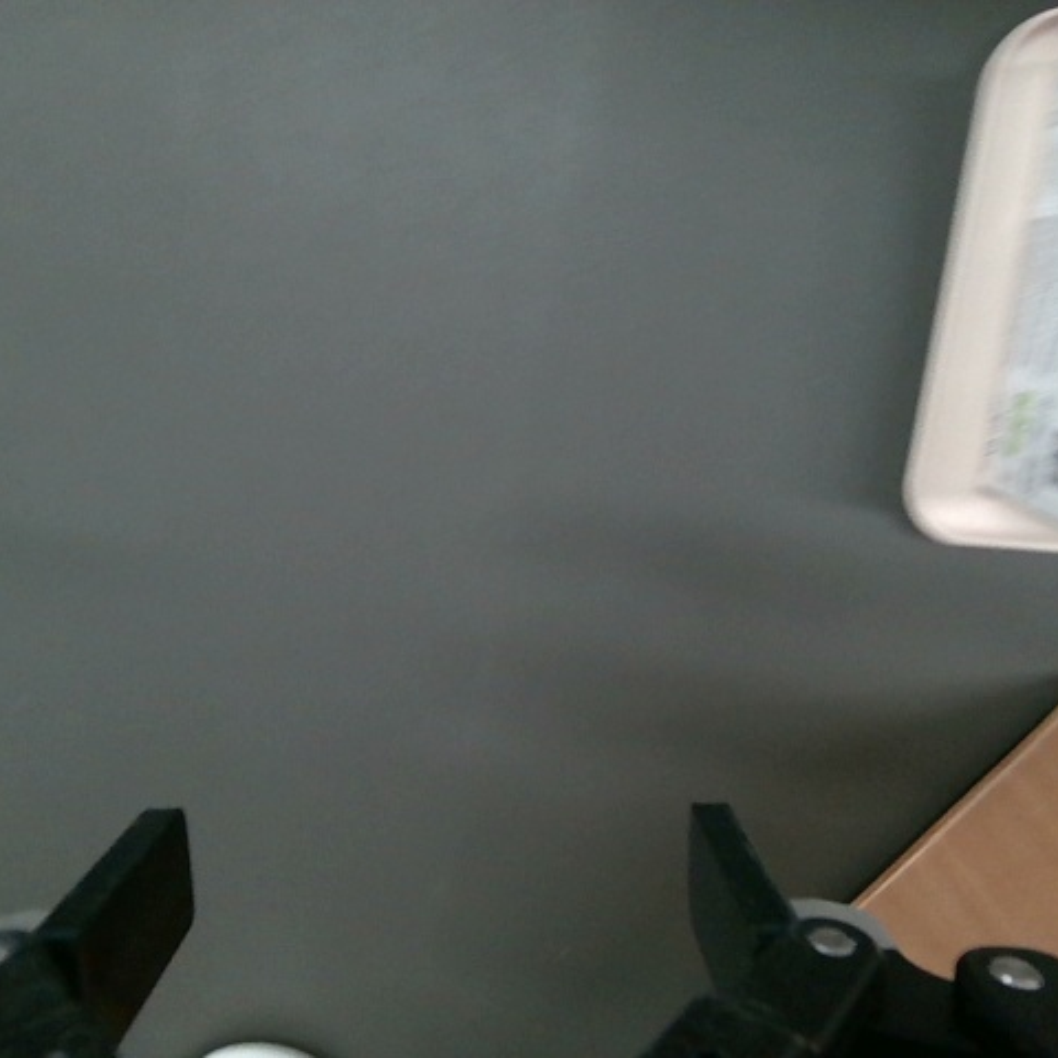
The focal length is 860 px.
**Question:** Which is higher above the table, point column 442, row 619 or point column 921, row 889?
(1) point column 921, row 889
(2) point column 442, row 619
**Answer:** 1

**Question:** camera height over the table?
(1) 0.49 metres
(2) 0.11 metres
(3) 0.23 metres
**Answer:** 1

